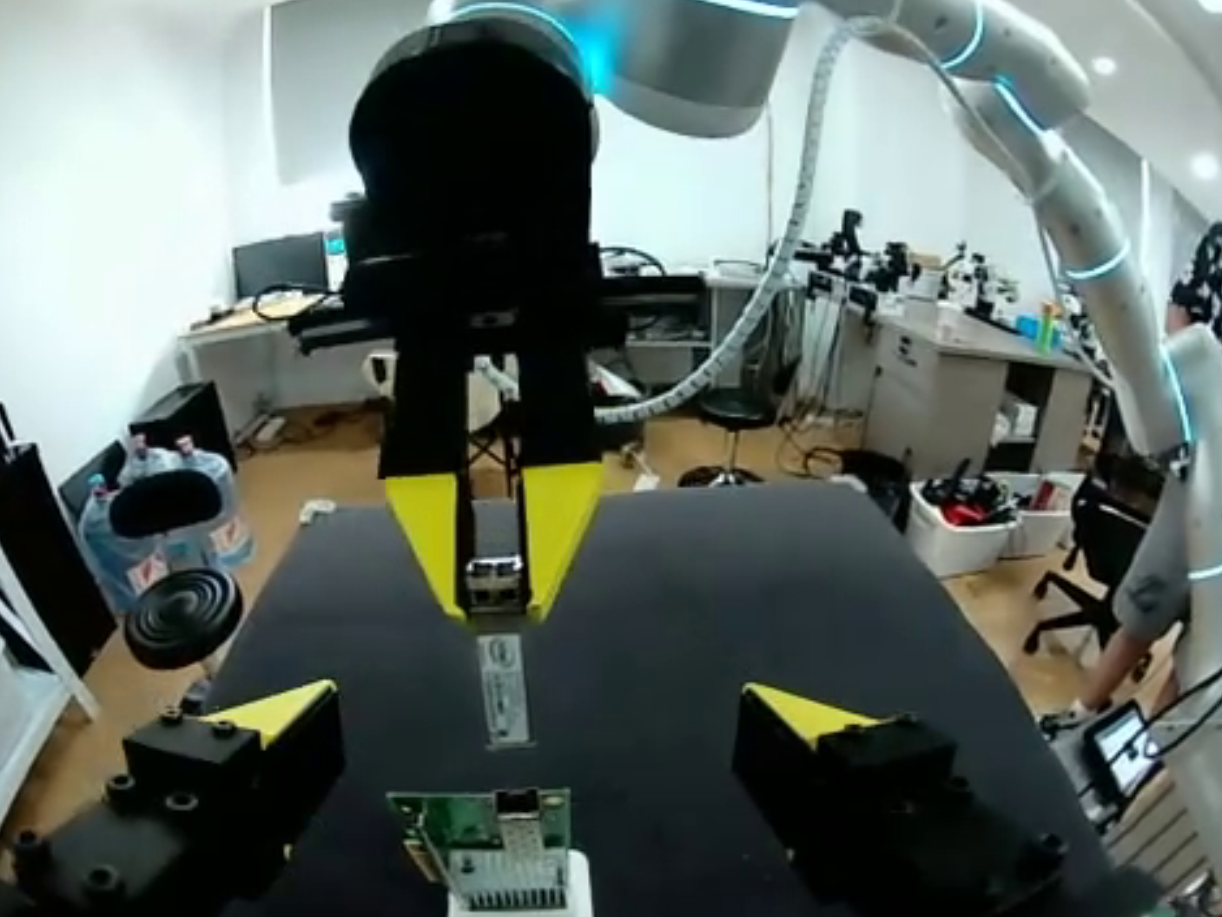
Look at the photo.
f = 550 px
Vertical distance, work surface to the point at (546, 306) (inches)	11.5
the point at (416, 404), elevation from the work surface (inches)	10.6
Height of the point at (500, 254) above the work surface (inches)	12.2
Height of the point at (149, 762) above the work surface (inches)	10.4
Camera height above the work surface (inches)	12.8
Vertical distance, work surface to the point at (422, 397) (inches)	10.7
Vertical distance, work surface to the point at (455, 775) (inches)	0.0
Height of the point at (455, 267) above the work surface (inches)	12.1
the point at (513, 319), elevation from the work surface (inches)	11.4
